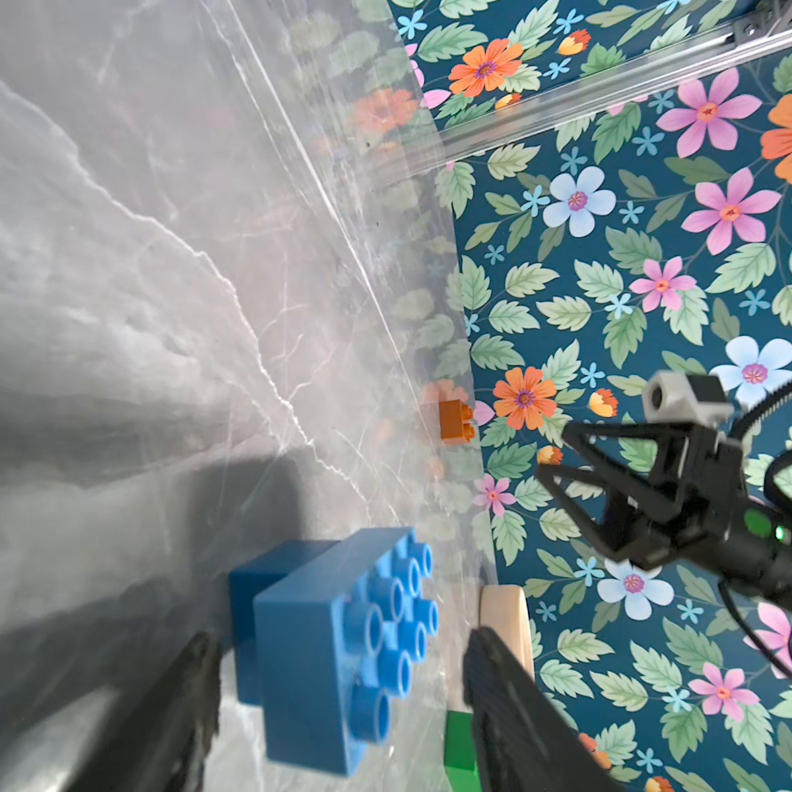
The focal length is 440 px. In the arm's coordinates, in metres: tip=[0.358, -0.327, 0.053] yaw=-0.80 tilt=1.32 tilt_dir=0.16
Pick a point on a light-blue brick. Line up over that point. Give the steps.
Light-blue brick: at (329, 659)
Spot straight below the gripper: (352, 649)
Gap right in the picture ≈ -0.013 m
Gap up in the picture ≈ -0.001 m
Picture right, in the arm's axes = (cos(yaw), sin(yaw)) = (cos(-0.80), sin(-0.80)) = (0.697, -0.717)
Picture up, in the arm's axes = (-sin(yaw), cos(yaw)) = (0.717, 0.697)
Move = gap right × picture right + gap up × picture up = -0.013 × (0.697, -0.717) + (-0.001) × (0.717, 0.697) = (-0.010, 0.009) m
New position = tip + move = (0.358, -0.327) + (-0.010, 0.009) = (0.348, -0.318) m
Distance to move = √((-0.010)² + 0.009²) = 0.013 m
Already lined up (within 0.02 m)? 0.013 < 0.02, so yes
